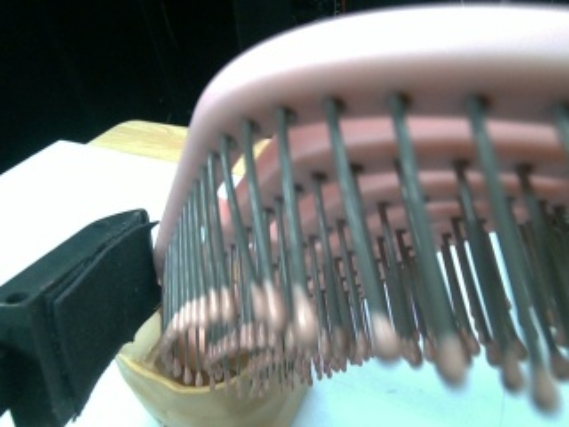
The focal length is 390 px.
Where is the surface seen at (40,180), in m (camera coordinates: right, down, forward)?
(-0.257, -0.035, 0.426)

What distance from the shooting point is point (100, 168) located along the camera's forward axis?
42.6cm

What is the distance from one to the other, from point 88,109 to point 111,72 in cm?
14.2

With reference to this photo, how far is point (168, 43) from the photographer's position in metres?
1.30

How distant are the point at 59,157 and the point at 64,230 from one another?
0.15m

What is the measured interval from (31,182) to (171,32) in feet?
3.43

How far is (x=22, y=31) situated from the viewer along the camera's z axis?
3.401ft

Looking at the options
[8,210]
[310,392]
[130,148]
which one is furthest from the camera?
[130,148]

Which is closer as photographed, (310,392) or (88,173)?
(310,392)

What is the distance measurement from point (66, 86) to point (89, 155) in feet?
2.83

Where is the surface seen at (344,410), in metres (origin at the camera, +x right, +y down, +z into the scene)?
(0.030, 0.099, 0.191)

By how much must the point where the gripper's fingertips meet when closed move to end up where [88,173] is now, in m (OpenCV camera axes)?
(-0.223, -0.049, 0.310)

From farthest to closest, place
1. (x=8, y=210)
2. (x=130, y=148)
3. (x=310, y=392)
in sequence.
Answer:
1. (x=130, y=148)
2. (x=8, y=210)
3. (x=310, y=392)

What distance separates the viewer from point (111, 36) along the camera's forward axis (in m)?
1.23

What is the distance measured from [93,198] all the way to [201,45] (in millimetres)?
1056

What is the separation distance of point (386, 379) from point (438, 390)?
0.03 m

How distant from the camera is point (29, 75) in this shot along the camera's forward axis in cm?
106.7

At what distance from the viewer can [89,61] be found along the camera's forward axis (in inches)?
46.94

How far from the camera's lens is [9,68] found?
1028 millimetres

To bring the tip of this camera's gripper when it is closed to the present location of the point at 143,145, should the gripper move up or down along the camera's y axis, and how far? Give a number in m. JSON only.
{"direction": "up", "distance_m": 0.091}

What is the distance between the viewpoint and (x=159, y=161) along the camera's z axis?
0.42 m

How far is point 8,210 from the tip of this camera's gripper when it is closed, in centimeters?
39.4

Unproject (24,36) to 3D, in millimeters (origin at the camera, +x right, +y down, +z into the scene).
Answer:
(-671, -458, 1044)

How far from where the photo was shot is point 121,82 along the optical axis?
128.4cm
